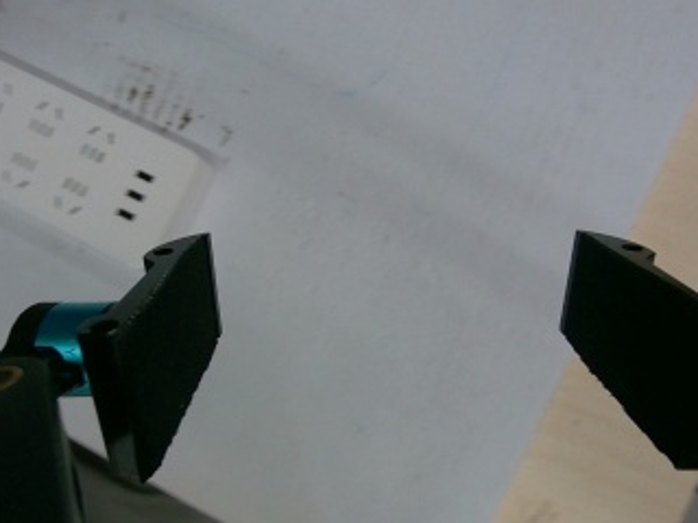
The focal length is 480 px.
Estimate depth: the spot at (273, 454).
The spot at (273, 454) sits about 322 mm away.
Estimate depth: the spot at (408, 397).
The spot at (408, 397) sits about 319 mm away.
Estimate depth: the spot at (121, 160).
The spot at (121, 160) sits about 313 mm away.
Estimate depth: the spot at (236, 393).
The spot at (236, 393) sits about 326 mm away.
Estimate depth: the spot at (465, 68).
The spot at (465, 68) sits about 330 mm away.
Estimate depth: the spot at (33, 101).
The spot at (33, 101) sits about 319 mm away.
